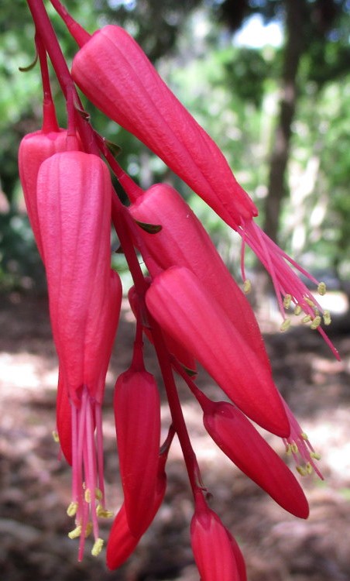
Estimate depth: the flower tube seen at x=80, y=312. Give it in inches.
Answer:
5.0 inches.
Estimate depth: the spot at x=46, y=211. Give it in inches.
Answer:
5.1 inches.
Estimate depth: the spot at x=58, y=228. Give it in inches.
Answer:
5.1 inches.
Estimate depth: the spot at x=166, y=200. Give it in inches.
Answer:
5.4 inches.
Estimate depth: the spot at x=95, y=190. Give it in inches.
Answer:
5.1 inches.
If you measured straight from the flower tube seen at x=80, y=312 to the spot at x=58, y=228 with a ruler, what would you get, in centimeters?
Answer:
1.1 centimeters.
